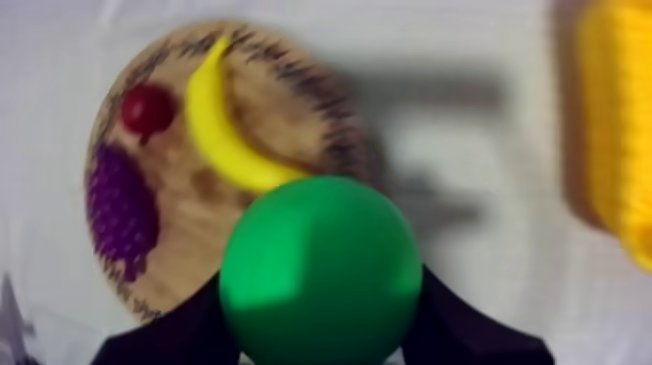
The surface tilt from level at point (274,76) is 8 degrees.
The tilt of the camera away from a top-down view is 14 degrees.
